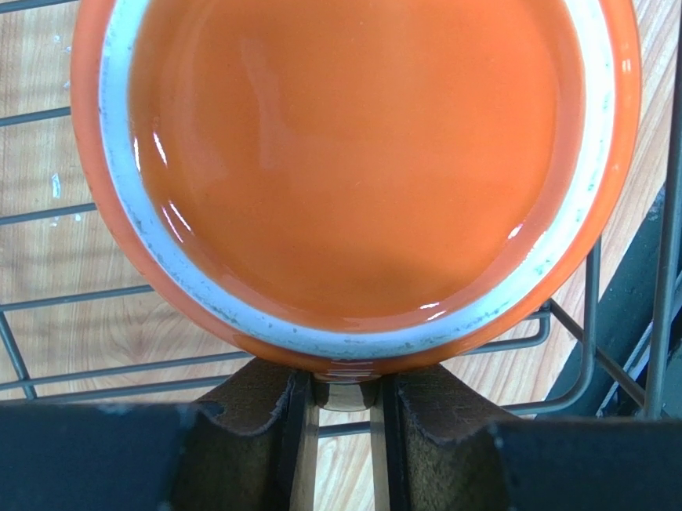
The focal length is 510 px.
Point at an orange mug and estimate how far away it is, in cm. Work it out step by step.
Pixel: (355, 123)
Opposite edges: (85, 171), (626, 171)
Span in the image = 626 - 85 = 541 px
Physical span: about 8.9 cm
Depth = focal length * physical span / span in the image = 510 * 8.9 / 541 = 8.4 cm
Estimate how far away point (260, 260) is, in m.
0.088
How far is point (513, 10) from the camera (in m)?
0.077
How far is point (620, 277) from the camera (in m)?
0.200
